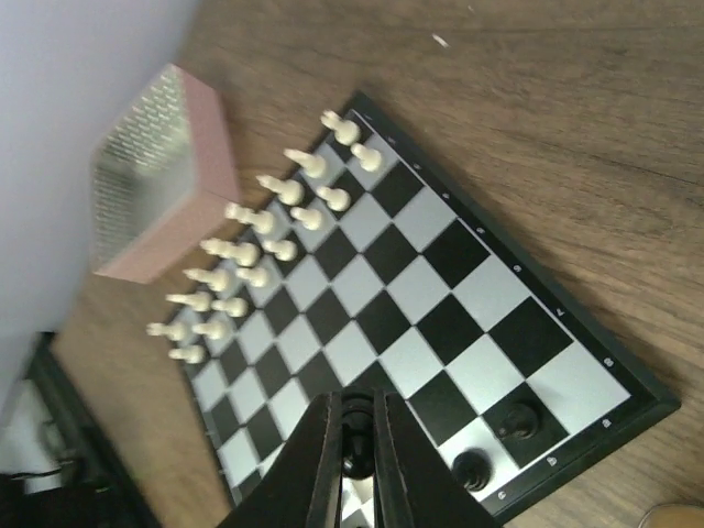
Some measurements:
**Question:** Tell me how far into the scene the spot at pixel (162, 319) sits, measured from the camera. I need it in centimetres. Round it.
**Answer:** About 44 centimetres.

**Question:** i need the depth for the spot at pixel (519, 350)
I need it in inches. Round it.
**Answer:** Looks like 9 inches.

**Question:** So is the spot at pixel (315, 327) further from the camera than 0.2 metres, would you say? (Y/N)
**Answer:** Y

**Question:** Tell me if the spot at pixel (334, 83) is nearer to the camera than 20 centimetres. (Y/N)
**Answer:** N

